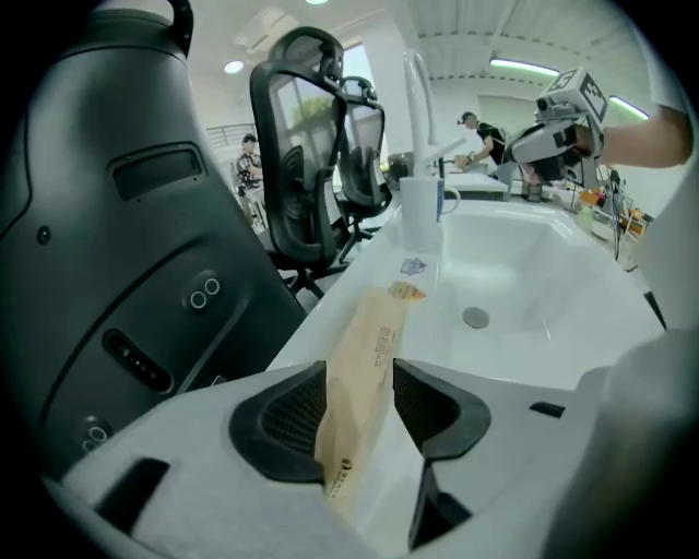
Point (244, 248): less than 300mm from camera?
yes
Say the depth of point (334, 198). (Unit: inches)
approx. 25.4in
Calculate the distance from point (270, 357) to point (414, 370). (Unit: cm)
approx. 26.5cm
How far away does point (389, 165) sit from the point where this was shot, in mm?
approx. 3420mm
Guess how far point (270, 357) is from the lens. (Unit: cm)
approx. 25.9cm
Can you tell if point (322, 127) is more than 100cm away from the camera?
no
